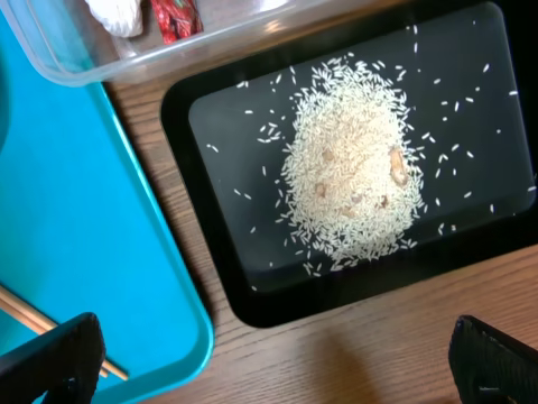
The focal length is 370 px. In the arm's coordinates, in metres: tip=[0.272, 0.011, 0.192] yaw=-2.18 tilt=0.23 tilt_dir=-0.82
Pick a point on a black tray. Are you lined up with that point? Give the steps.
Black tray: at (526, 177)
Going straight down, the gripper lands at: (263, 194)
Error right in the image ≈ 0.211 m
Error up in the image ≈ 0.014 m
Image right, in the arm's axes = (cos(yaw), sin(yaw)) = (cos(-2.18), sin(-2.18)) = (-0.572, -0.820)
Image up, in the arm's axes = (-sin(yaw), cos(yaw)) = (0.820, -0.572)
Move = error right × image right + error up × image up = 0.211 × (-0.572, -0.820) + 0.014 × (0.820, -0.572) = (-0.109, -0.181) m
Target = tip + move = (0.272, 0.011) + (-0.109, -0.181) = (0.163, -0.170) m
Length of the move = √((-0.109)² + (-0.181)²) = 0.211 m
Lined up (within 0.02 m)? 0.211 ≥ 0.02, so no
